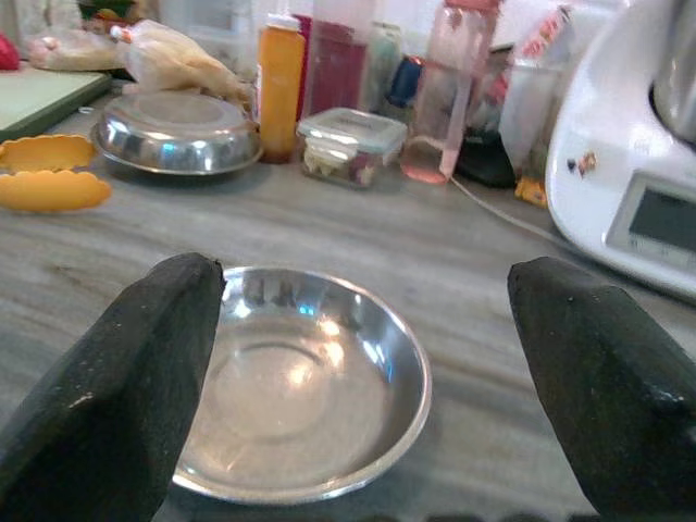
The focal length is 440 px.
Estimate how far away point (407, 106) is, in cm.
66.4
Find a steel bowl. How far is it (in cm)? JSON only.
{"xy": [163, 133], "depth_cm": 43.1}
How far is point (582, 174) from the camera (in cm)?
45.5
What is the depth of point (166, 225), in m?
0.381
